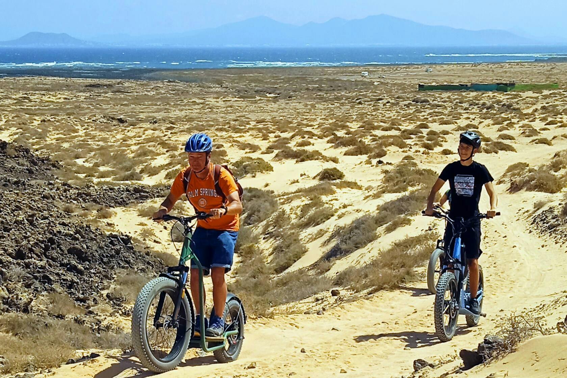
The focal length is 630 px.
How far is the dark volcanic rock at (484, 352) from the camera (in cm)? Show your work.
Edge pixels: (462, 363), (503, 339)
Actual span ≈ 35.3 cm
Apparent span = √((503 − 462)² + (363 − 339)²) = 48 px
Depth = focal length × actual span / apparent span = 630 × 35.3 / 48 = 463.3 cm
